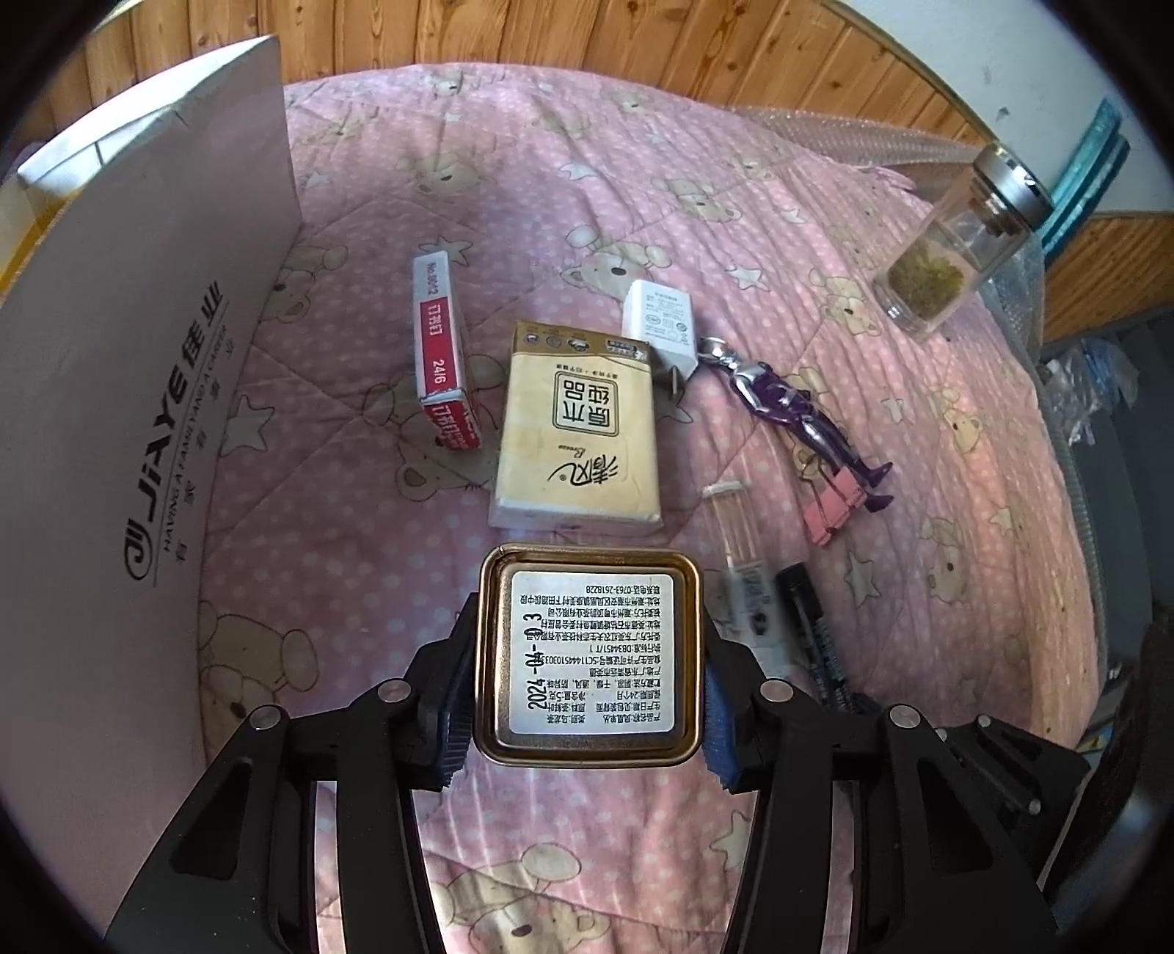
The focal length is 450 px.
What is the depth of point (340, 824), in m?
0.042
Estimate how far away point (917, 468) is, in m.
0.221
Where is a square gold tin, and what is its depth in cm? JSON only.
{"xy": [587, 652], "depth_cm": 8.4}
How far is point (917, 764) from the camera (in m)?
0.049
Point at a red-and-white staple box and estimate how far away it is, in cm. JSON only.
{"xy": [444, 359], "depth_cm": 13.1}
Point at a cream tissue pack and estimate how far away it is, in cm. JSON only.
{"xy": [576, 432], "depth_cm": 14.7}
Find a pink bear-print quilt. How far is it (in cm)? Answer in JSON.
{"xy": [661, 183], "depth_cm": 26.8}
